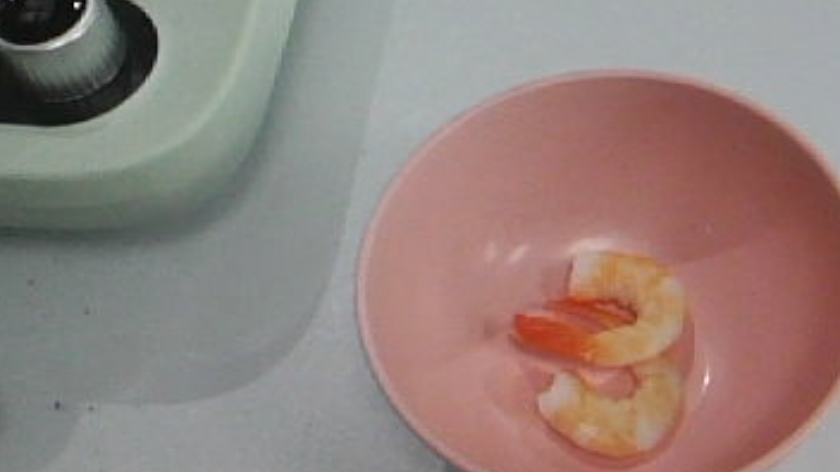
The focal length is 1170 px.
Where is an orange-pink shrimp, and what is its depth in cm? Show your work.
Pixel: (628, 294)
Edge pixels: (548, 303), (686, 316)
Span in pixels = sqrt((686 - 548)**2 + (316 - 303)**2) = 139 px
True span ~ 4.2 cm
Depth = focal length * true span / span in pixels = 1170 * 4.2 / 139 = 35.4 cm
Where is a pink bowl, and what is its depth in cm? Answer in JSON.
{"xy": [659, 165], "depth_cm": 35.1}
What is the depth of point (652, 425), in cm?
33.6
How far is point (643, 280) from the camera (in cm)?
35.5
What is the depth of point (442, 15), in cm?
43.0
